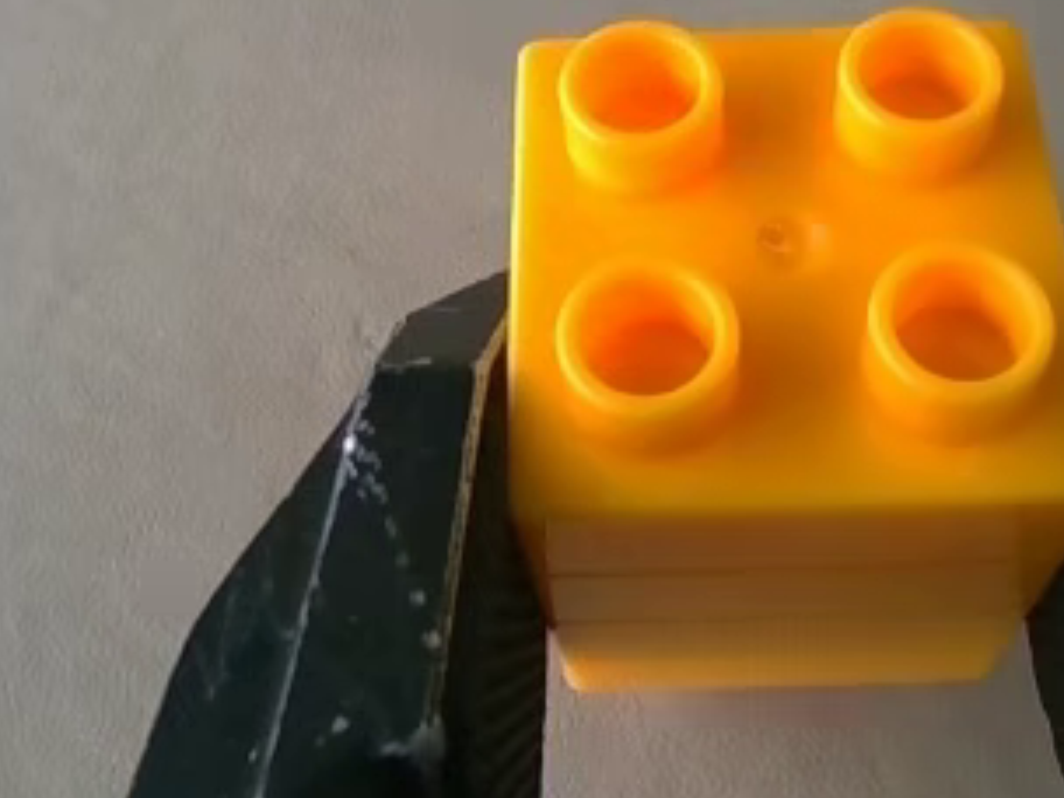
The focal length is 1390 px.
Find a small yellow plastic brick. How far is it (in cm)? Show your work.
Location: (796, 348)
Endpoints: (763, 33), (821, 569)
Apparent span = √((821 − 763)² + (569 − 33)²) = 539 px
True span ≈ 3.3 cm
Distance from the camera = focal length × true span / apparent span = 1390 × 3.3 / 539 = 8.5 cm
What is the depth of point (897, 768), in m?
0.09
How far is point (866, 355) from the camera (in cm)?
7.5
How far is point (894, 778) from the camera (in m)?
0.09
